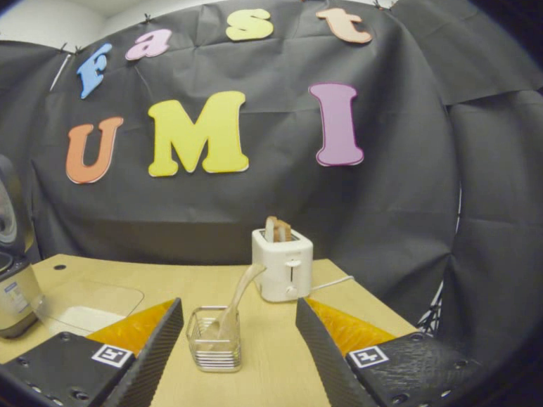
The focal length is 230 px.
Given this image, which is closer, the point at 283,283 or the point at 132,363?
the point at 132,363

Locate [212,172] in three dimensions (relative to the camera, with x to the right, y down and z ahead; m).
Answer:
(-0.184, -0.115, 0.719)

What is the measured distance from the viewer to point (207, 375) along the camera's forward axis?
235 millimetres

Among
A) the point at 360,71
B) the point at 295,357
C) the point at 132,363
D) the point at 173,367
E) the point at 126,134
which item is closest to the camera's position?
the point at 132,363

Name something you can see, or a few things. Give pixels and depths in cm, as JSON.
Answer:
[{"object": "holder", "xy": [213, 348], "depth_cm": 22.6}, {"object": "spoon", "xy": [233, 303], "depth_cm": 29.2}]

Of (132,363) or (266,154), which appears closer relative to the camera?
(132,363)

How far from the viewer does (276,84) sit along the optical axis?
69.7 centimetres

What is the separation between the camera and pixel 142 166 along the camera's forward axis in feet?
2.39

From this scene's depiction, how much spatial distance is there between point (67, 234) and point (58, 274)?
32.5cm

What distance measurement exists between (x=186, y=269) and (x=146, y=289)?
0.19m

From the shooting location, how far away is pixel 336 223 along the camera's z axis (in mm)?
751

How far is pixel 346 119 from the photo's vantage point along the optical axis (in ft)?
2.21

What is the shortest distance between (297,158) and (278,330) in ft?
1.76

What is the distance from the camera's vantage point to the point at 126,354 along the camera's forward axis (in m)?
0.06

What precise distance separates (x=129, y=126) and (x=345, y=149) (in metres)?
0.78

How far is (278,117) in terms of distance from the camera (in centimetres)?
69.7

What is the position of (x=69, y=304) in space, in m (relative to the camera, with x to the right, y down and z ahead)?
(-0.501, 0.285, 0.358)

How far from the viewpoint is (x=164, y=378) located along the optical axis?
0.21 metres
